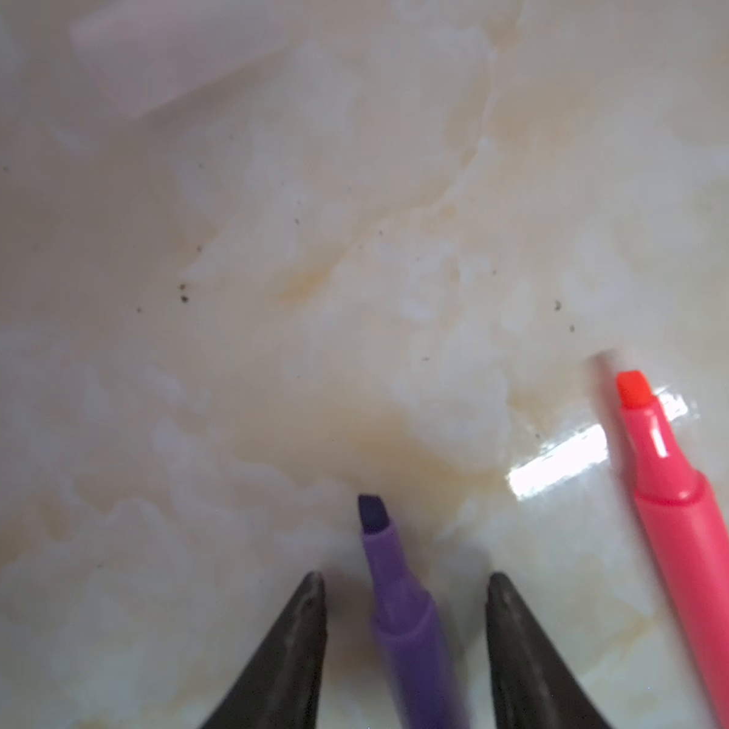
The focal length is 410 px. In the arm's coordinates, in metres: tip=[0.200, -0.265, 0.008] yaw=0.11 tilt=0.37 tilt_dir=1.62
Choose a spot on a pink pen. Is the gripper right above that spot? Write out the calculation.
Pink pen: at (681, 514)
Going straight down, the gripper lands at: (407, 593)
Gap right in the image ≈ 0.055 m
Gap up in the image ≈ 0.022 m
Image right, in the arm's axes = (cos(yaw), sin(yaw)) = (cos(0.11), sin(0.11)) = (0.994, 0.110)
Image up, in the arm's axes = (-sin(yaw), cos(yaw)) = (-0.110, 0.994)
Move = gap right × image right + gap up × image up = 0.055 × (0.994, 0.110) + 0.022 × (-0.110, 0.994) = (0.052, 0.028) m
New position = tip + move = (0.200, -0.265) + (0.052, 0.028) = (0.252, -0.237) m
Length of the move = √(0.052² + 0.028²) = 0.059 m
Lined up (within 0.02 m)? 0.059 ≥ 0.02, so no
